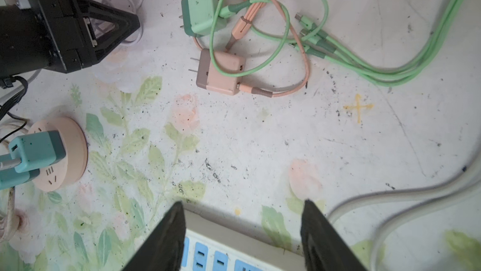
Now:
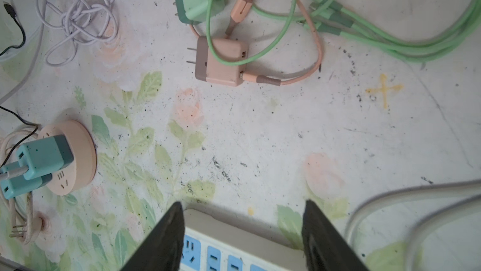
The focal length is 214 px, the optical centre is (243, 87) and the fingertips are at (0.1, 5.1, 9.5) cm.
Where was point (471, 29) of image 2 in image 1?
[427, 63]
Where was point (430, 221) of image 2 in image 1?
[391, 222]
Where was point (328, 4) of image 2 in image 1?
[316, 32]
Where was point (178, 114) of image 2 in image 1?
[175, 117]
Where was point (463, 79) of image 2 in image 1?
[420, 103]
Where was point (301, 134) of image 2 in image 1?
[287, 142]
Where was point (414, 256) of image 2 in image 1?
[377, 253]
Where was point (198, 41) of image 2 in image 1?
[202, 52]
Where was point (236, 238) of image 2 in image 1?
[223, 236]
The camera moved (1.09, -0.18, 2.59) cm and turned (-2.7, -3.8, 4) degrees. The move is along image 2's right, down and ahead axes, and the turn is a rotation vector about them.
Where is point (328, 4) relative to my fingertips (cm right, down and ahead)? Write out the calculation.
Same point in image 1: (316, 32)
Lens distortion: small, but non-square pixels can throw off triangulation
Depth by eye ≈ 17.6 cm
Right of the camera ≈ 7.0 cm
Down from the camera ≈ -6.4 cm
From the fingertips = (right, down, depth) − fingertips = (7.0, -6.4, 17.6) − (0.1, 5.1, 9.5) = (6.9, -11.5, 8.1) cm
If I closed now, would that point be between the fingertips? no
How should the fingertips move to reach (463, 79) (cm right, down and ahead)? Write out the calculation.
Same point in image 1: (420, 103)
Lens distortion: small
Without the rotation = (420, 103) rotated by (2.7, 3.8, -4) degrees = (445, 80)
Disparity in x = 445 − 463 = -18 px
Pixels from centre = 445 − 243 = 202 px
Depth = (focal length × move right − pixels from centre × move ahead) ÷ disparity = (214 × 1.09 − 202 × 2.59) ÷ (-18) = (233.26 − 523.18) ÷ (-18) = -289.92 ÷ (-18) = 16.1 cm
Right of the camera = (x − centre x) × depth ÷ focal length = (463 − 243) × 16.1 ÷ 214 = 16.6 cm
Down from the camera = (y − centre y) × depth ÷ focal length = (79 − 87) × 16.1 ÷ 214 = -0.6 cm
From the fingertips = (right, down, depth) − fingertips = (16.6, -0.6, 16.1) − (0.1, 5.1, 9.5) = (16.5, -5.7, 6.6) cm
If I closed now, would that point be between the fingertips? no
